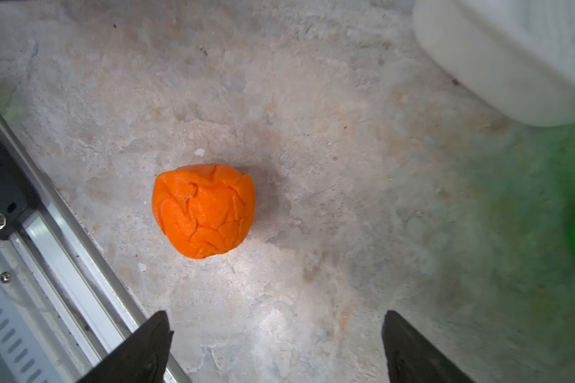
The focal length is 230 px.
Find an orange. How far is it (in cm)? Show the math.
Position in the image: (204, 210)
Edges: (154, 216), (254, 206)
Size in the image = sqrt((254 - 154)^2 + (216 - 206)^2) = 100 px
Real size: about 6.9 cm
Distance = focal length * real size / size in the image = 230 * 6.9 / 100 = 15.9 cm
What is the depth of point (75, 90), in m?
0.228
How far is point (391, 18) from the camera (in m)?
0.194
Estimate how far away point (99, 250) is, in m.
0.221
